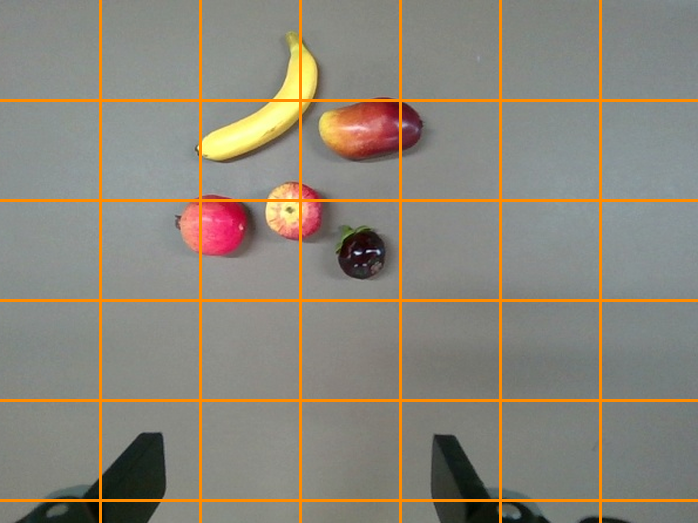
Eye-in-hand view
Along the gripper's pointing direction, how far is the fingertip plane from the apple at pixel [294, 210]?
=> The apple at pixel [294, 210] is 15.0 in ahead.
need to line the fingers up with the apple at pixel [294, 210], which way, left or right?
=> Left, I think.
